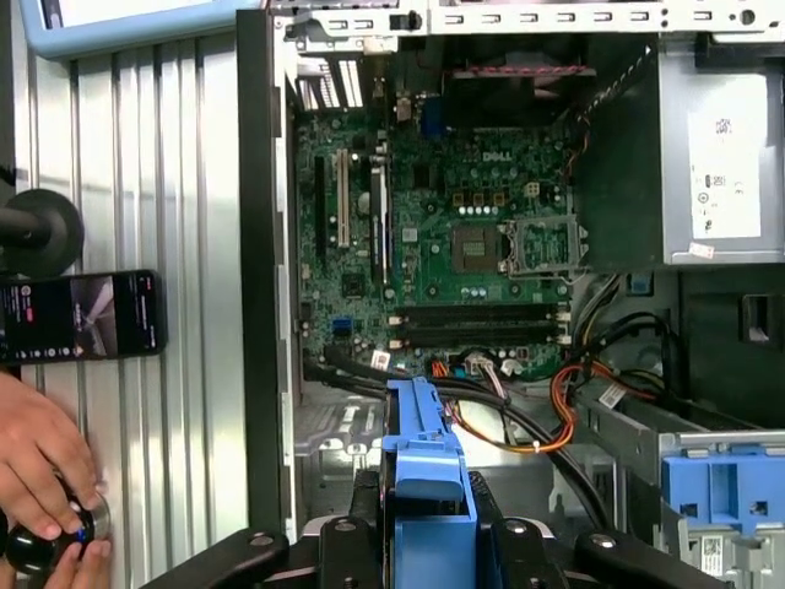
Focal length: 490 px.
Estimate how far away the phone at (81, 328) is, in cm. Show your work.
Physical size: about 7.9 cm
Edge pixels: (77, 275), (84, 360)
Size in pixels = sqrt((84 - 77)^2 + (360 - 275)^2) = 85 px
Distance from the camera = focal length * physical size / size in pixels = 490 * 7.9 / 85 = 45.5 cm
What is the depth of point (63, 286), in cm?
44.4
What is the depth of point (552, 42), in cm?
29.1
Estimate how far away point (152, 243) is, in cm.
45.4
